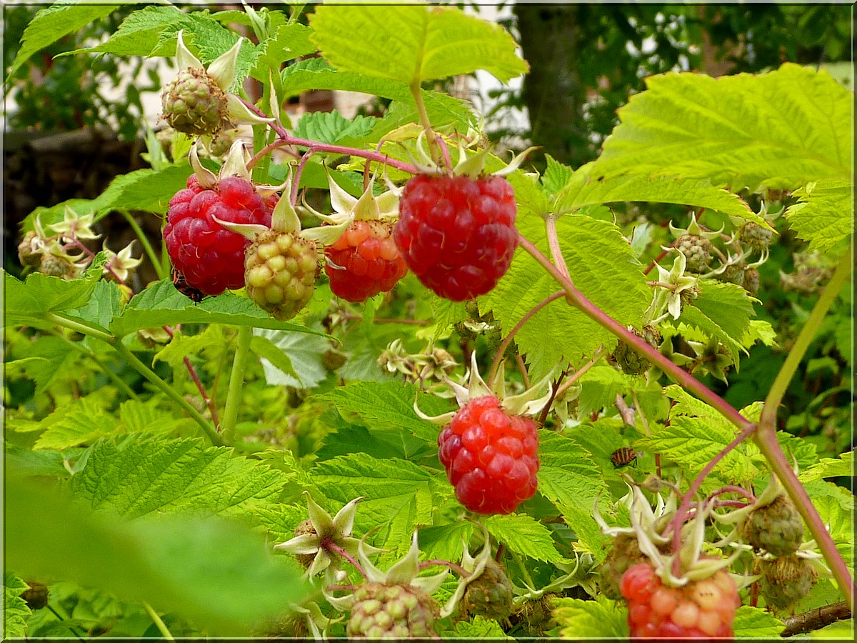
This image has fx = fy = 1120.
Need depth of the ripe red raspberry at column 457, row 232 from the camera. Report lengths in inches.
6.6 in
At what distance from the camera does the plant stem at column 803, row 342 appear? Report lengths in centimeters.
16.3 cm
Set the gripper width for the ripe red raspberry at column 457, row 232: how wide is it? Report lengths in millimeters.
19 mm
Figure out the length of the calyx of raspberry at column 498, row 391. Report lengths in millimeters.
24 mm
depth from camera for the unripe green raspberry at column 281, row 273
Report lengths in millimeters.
186 mm
